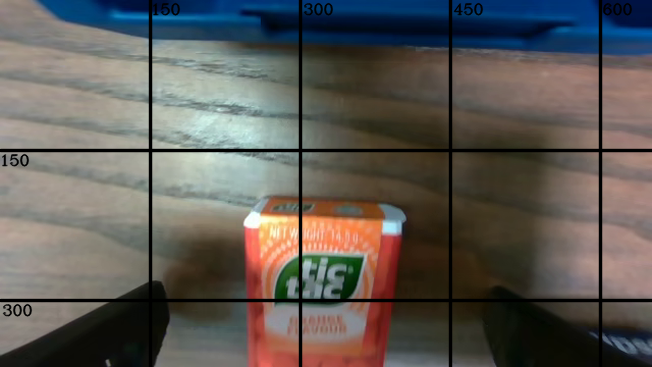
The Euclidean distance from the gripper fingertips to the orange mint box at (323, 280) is 21 mm.
